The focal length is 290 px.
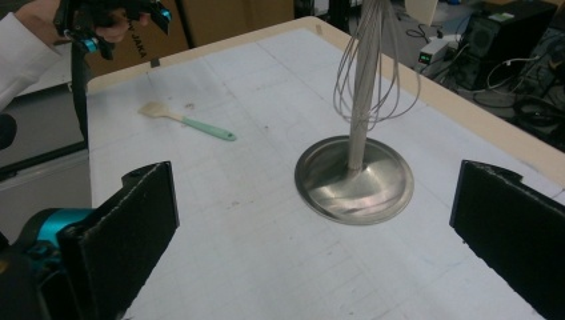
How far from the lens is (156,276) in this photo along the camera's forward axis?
0.971 feet

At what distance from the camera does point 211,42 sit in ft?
6.117

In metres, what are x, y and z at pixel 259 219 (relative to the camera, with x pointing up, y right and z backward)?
(-0.069, -0.027, -0.335)

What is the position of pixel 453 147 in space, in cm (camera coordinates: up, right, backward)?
(1.6, 23.2, -39.1)

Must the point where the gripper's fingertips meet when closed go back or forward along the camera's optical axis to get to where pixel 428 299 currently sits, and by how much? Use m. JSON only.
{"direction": "forward", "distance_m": 0.149}

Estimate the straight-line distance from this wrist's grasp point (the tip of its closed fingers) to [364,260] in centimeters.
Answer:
21.6

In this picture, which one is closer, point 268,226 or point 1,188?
point 268,226

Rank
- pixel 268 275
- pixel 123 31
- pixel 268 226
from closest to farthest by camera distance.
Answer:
pixel 268 275, pixel 268 226, pixel 123 31

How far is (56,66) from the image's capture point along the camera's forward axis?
1.901 m

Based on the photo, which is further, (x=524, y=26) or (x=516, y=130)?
(x=524, y=26)

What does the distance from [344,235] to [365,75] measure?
6.57 inches

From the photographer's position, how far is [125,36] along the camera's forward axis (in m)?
1.726

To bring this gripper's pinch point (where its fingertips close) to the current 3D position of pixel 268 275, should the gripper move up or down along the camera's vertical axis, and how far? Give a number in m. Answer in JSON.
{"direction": "down", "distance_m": 0.109}

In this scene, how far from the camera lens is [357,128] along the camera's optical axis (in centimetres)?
31.0

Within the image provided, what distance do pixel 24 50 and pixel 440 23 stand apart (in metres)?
2.474

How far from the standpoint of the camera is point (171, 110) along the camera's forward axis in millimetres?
504

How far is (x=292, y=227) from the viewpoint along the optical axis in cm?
32.5

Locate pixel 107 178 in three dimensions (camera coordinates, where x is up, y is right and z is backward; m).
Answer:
(-0.026, -0.244, -0.401)

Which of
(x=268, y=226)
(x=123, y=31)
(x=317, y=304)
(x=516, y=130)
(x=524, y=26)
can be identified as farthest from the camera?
(x=524, y=26)

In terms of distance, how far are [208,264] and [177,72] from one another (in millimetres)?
435

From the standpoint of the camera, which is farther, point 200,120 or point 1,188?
point 1,188

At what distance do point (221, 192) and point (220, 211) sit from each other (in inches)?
1.13

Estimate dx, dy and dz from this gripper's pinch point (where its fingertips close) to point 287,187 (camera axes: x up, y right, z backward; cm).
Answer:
(-2.9, -0.3, -25.3)

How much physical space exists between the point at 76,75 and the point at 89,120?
0.250 feet

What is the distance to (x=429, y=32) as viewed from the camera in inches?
80.66

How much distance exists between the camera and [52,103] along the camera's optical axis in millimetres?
1712

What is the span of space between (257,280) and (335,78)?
390mm
